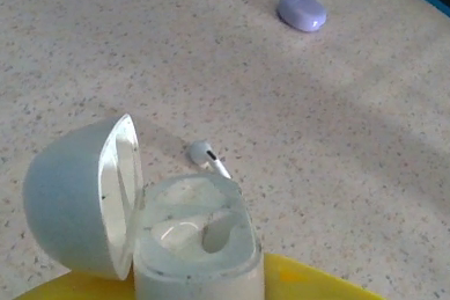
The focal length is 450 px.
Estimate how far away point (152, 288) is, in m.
0.06
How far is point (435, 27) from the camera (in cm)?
57.2
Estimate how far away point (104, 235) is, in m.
0.06
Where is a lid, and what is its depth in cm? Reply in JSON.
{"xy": [82, 190], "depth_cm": 6.4}
